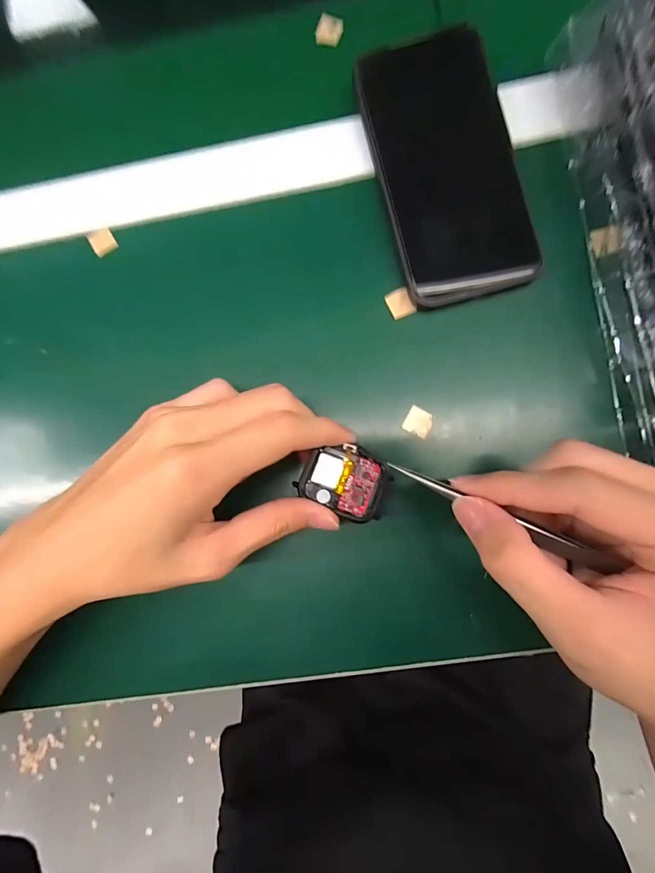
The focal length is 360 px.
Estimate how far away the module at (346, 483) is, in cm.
19.5
